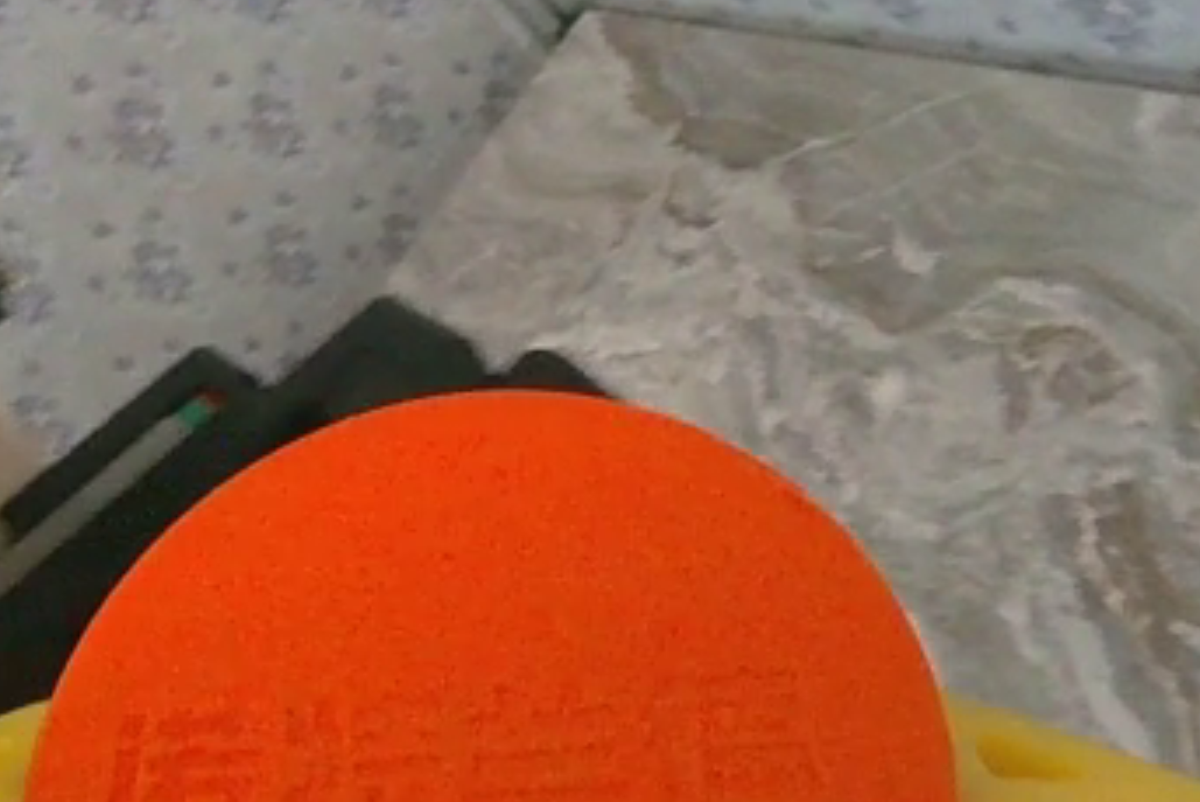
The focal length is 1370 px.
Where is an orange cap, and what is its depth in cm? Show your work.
Location: (498, 751)
Edge pixels: (40, 745), (946, 745)
Size in the image = 946 − 40 = 906 px
Physical size ≈ 4.9 cm
Distance from the camera = focal length × physical size ÷ size in the image = 1370 × 4.9 ÷ 906 = 7.4 cm
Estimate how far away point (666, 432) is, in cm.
8.4
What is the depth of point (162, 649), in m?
0.078
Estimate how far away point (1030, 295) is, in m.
0.553
